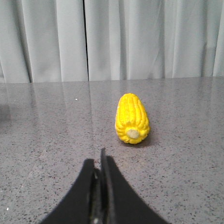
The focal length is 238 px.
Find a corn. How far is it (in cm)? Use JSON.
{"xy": [131, 119], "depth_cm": 34.5}
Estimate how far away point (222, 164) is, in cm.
30.1
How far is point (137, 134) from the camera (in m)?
0.340
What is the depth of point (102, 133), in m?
0.405
